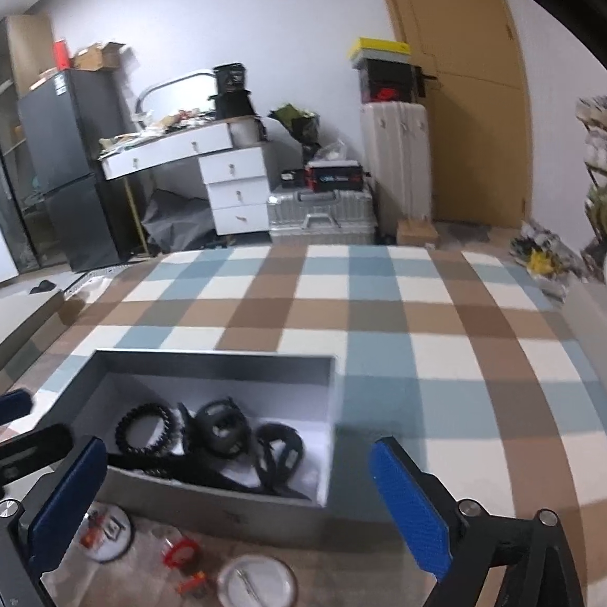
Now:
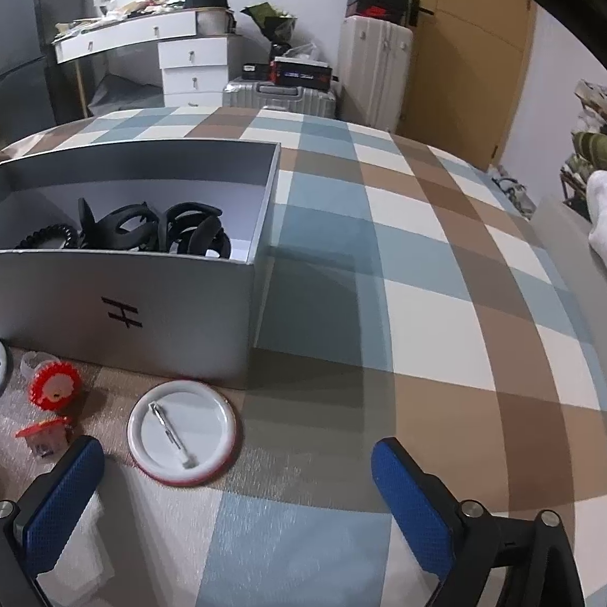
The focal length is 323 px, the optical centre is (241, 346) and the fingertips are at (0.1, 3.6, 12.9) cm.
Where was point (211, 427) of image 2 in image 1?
[278, 587]
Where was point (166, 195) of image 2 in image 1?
[247, 392]
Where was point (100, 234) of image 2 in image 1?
[199, 431]
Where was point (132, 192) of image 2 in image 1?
[218, 388]
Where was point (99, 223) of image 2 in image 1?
[196, 419]
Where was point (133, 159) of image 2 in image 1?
[217, 366]
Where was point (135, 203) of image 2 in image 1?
[222, 399]
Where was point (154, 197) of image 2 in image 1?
[237, 392]
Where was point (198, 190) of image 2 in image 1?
[274, 390]
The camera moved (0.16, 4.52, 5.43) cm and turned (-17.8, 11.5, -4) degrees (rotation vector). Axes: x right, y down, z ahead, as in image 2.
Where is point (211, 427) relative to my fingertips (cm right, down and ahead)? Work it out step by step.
Match in image 1: (278, 587)
Lens distortion: too large to triangulate
Depth ≈ 11.5 cm
Right of the camera = (x - centre x) * depth / focal length = (211 - 241) * 11.5 / 323 = -1.1 cm
Down from the camera = (y - centre y) * depth / focal length = (427 - 346) * 11.5 / 323 = 2.9 cm
From the fingertips = (right, down, depth) - fingertips = (-1.1, 2.9, 11.5) - (0.1, 3.6, 12.9) = (-1.2, -0.7, -1.4) cm
If I closed now, would that point be between the fingertips? maybe
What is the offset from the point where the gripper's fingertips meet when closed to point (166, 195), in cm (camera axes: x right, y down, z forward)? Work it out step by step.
Match in image 1: (247, 392)
Lens distortion: too large to triangulate
Depth ≈ 16.1 cm
Right of the camera ≈ -4.1 cm
Down from the camera ≈ -8.3 cm
From the fingertips = (right, down, depth) - fingertips = (-4.1, -8.3, 16.1) - (0.1, 3.6, 12.9) = (-4.2, -11.9, 3.2) cm
If I closed now, would that point be between the fingertips? no
